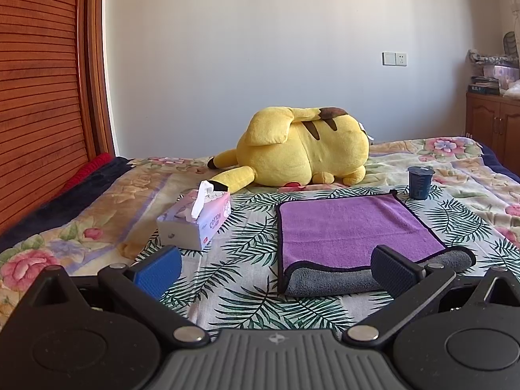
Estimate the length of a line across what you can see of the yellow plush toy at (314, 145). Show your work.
Real span ≈ 44.4 cm
Edge pixels: (225, 151), (369, 142)
Span in the image = √((369 - 225)² + (151 - 142)²) = 144 px
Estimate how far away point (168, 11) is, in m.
1.510
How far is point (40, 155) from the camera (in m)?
0.577
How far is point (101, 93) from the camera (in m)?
1.573
